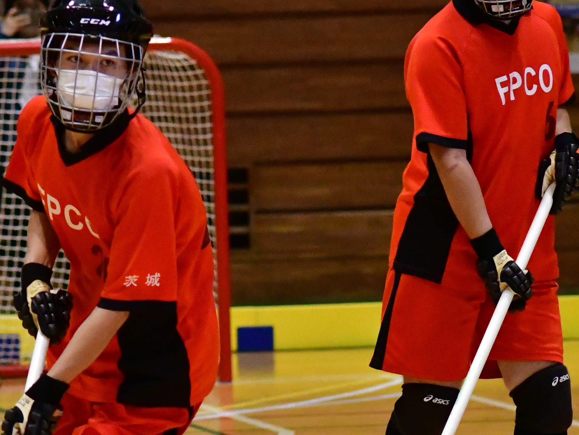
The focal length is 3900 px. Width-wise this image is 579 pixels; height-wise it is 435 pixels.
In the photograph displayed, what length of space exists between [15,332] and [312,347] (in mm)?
1885

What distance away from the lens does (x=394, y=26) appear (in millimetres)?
21909

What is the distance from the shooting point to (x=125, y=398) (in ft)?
25.4

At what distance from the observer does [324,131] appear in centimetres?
2202

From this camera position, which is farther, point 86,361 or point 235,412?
point 235,412

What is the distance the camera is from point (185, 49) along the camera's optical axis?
1794 cm

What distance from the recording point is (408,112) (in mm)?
22010

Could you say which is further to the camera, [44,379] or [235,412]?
[235,412]

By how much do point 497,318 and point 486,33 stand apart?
2.35 feet

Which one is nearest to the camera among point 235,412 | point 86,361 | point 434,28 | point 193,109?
point 86,361

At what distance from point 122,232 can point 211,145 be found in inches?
470

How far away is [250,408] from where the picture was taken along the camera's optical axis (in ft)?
53.0

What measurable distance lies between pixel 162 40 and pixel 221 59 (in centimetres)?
458

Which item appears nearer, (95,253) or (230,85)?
(95,253)

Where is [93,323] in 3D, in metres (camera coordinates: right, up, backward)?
(-0.37, -0.20, -7.45)

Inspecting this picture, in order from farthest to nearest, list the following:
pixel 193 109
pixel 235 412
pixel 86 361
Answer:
pixel 193 109 > pixel 235 412 > pixel 86 361

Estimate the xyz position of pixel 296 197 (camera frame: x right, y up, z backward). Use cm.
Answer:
(4, 11, -2204)

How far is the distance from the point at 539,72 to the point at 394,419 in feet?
3.17

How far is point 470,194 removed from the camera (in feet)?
30.2

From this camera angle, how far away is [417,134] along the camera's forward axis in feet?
30.9

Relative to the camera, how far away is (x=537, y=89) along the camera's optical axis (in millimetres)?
9506

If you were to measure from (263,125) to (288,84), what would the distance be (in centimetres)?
27

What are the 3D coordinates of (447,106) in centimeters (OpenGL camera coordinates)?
(37, 26, -926)
